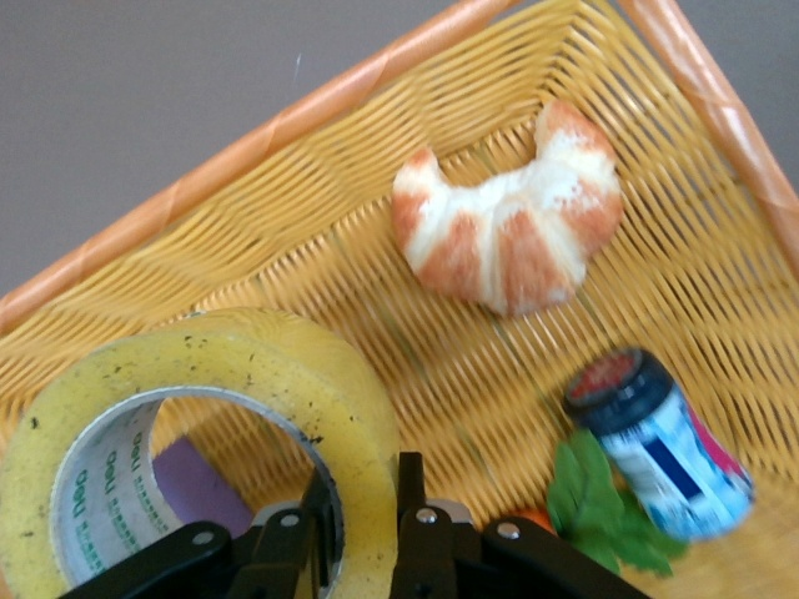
the tape vs the small bottle farther - the small bottle
the small bottle physical width - 4.0 centimeters
the small bottle at (x=692, y=487) distance from the croissant at (x=506, y=243) - 13.3 centimeters
